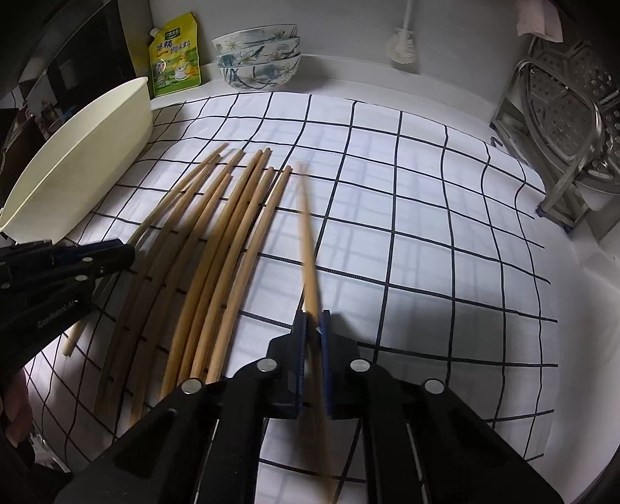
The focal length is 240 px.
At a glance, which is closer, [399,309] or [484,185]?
[399,309]

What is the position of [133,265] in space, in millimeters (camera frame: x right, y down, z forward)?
(-132, 1, 141)

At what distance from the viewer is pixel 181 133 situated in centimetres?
22.0

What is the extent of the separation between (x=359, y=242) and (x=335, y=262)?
0.022 metres

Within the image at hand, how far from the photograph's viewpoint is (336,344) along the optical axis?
95 millimetres

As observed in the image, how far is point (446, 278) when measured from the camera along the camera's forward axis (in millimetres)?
138

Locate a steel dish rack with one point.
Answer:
(562,116)

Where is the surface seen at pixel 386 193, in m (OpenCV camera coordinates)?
(0.058, -0.055, 0.173)

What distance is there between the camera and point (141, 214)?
0.537 feet

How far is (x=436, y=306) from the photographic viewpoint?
0.428ft

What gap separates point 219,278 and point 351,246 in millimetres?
84

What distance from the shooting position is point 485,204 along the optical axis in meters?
0.173

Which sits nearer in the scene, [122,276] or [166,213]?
[122,276]

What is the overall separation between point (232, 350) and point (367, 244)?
104 millimetres

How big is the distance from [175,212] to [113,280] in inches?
2.91

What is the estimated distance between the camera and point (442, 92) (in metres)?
0.268

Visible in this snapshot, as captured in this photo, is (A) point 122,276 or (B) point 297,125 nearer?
(A) point 122,276

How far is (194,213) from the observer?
0.161 m
